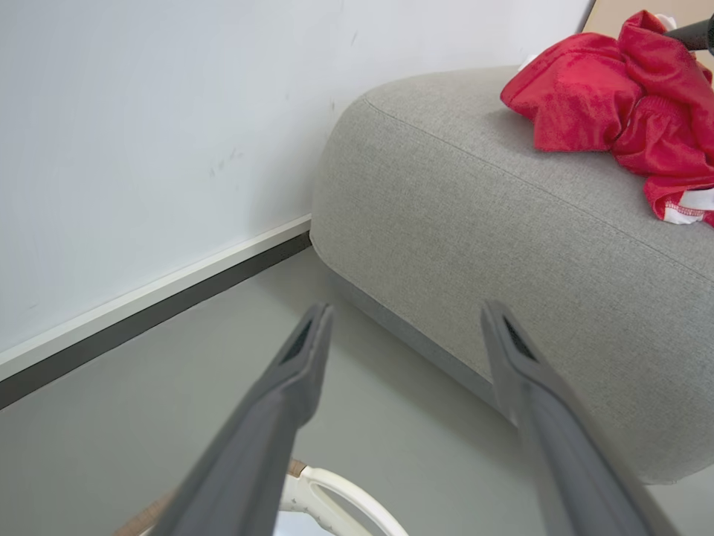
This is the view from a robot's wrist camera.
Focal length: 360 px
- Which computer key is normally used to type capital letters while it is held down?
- The Shift key
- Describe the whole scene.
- A rounded grey upholstered piece of furniture stands on a grey floor next to a pale wall. Crumpled red fabric with white parts lies on top of it. Two grey gripper fingers reach into view from below, with part of a white rimmed object at the bottom edge.
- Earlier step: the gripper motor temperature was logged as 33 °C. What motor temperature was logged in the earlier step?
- The logged motor temperature was 33 °C.
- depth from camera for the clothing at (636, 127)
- approx. 304 mm
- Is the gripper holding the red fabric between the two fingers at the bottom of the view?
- No, nothing is between them.
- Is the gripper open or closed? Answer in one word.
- Open
